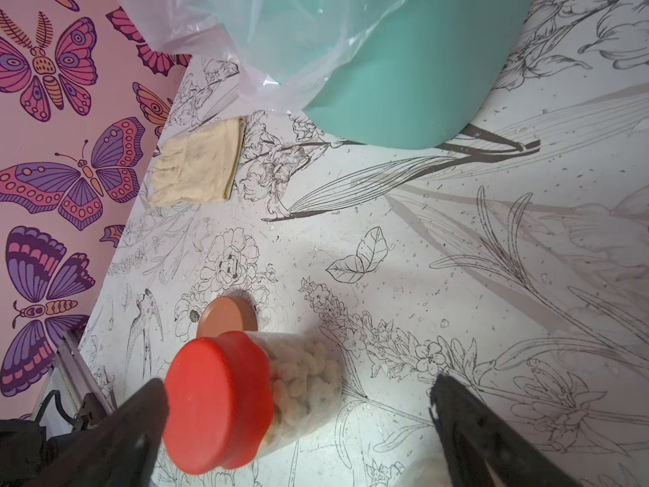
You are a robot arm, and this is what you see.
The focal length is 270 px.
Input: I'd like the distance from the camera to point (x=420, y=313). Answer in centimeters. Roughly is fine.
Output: Around 23 cm.
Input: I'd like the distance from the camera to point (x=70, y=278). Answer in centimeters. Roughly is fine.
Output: Around 55 cm.
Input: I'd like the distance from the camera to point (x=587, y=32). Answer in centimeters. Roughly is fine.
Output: Around 22 cm.
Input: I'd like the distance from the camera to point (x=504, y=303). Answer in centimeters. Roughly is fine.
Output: Around 21 cm.
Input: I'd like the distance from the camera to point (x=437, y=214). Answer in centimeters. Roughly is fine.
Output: Around 24 cm.
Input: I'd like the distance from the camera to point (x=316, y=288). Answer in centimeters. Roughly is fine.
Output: Around 28 cm.
